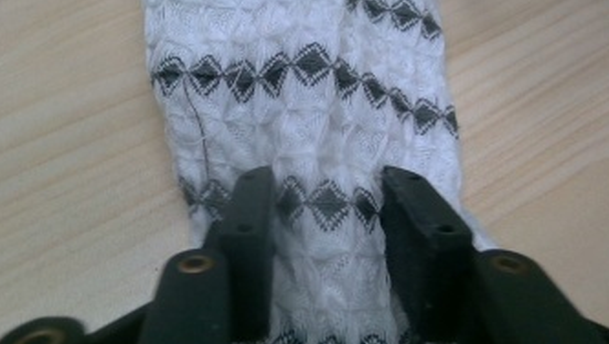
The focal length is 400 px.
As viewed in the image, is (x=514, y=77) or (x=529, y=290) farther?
(x=514, y=77)

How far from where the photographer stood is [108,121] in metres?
0.13

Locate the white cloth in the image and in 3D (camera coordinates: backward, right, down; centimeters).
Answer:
[304, 94], at (-9.6, 0.0, -1.9)

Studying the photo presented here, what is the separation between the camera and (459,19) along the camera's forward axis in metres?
0.15

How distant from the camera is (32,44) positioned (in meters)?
0.14

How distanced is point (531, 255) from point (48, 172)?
14.7 centimetres

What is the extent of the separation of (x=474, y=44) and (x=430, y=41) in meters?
0.03

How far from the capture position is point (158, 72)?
0.11 meters

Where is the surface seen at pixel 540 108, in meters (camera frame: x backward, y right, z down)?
(-0.139, 0.081, -0.022)

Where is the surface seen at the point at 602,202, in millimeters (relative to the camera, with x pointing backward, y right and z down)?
(-126, 92, 9)

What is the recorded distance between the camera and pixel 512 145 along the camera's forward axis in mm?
132

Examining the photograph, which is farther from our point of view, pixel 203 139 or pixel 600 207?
pixel 600 207

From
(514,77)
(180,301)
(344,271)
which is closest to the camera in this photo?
(180,301)

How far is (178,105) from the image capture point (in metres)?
0.10

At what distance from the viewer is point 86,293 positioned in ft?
0.34

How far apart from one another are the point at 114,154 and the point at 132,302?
0.05m

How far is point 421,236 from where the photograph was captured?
0.245ft
